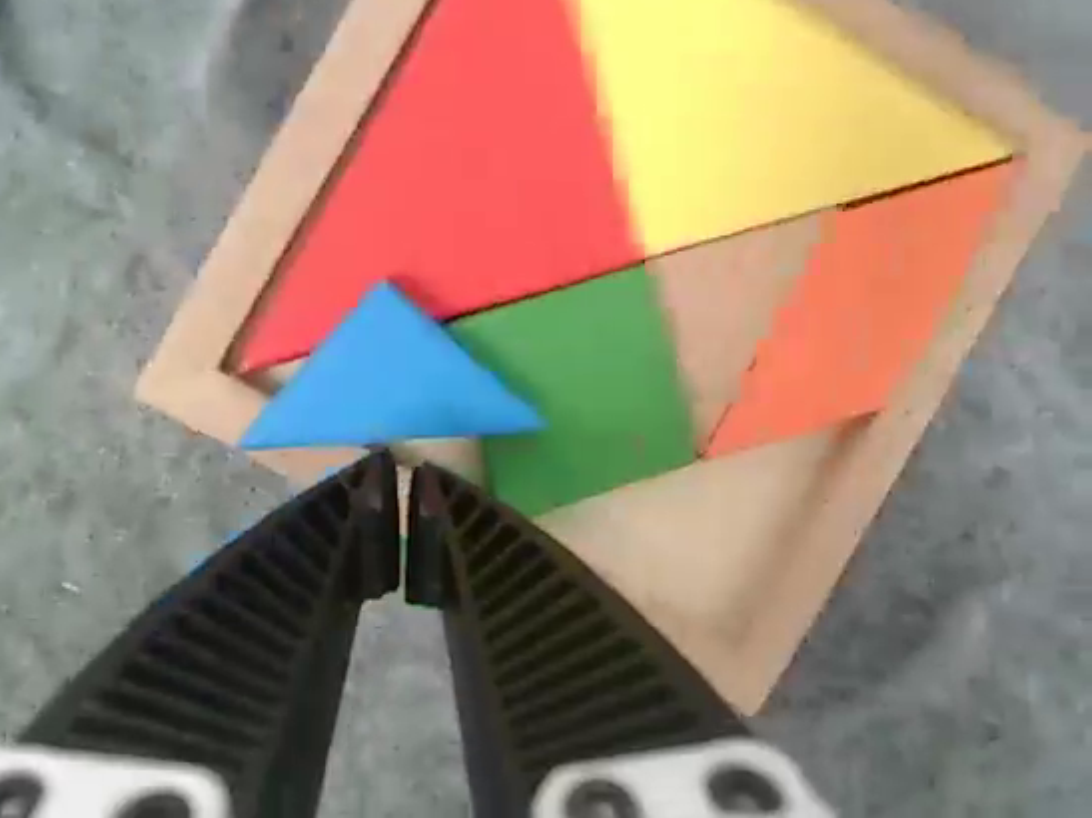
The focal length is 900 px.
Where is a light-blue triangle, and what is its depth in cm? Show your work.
Position in the image: (382, 384)
Endpoints: (381, 282), (393, 441)
Size in the image = sqrt((393 - 381)^2 + (441 - 282)^2) = 159 px
Physical size ≈ 2.5 cm
Distance = focal length * physical size / size in the image = 900 * 2.5 / 159 = 14.2 cm
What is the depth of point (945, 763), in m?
0.175
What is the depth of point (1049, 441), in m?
0.173
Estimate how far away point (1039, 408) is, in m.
0.172
